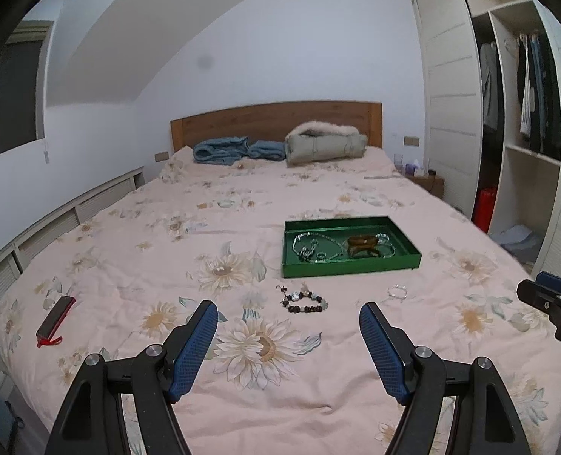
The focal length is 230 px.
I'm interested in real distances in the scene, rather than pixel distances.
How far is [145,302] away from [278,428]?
1.155 ft

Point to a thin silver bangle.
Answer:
(397,291)

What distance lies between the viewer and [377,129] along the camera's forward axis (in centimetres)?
173.5

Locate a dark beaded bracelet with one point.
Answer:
(304, 302)

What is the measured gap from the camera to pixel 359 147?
1418 mm

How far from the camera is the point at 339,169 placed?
1.354 metres

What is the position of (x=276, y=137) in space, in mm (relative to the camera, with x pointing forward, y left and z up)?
(1854, 37, 762)

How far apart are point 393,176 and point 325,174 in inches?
15.70

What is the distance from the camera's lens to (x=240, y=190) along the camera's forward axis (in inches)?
42.58

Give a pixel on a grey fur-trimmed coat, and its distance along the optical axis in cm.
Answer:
(325, 143), 141.9 cm

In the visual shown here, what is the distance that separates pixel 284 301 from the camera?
398 mm

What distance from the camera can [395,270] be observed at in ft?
1.454

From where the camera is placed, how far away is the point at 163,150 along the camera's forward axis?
2.009 meters

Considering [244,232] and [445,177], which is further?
[445,177]

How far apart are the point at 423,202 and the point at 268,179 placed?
2.609 ft

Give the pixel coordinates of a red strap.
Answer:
(51,342)

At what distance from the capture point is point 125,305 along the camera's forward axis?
39.0 centimetres

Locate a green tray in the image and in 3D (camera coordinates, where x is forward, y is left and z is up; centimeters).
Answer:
(344, 270), at (44.8, -12.7, -8.5)

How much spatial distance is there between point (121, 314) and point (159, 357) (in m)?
0.429

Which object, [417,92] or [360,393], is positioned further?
[417,92]

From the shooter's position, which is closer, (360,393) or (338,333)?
(360,393)

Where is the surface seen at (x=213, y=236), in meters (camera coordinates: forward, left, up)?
(0.657, 0.194, -0.025)
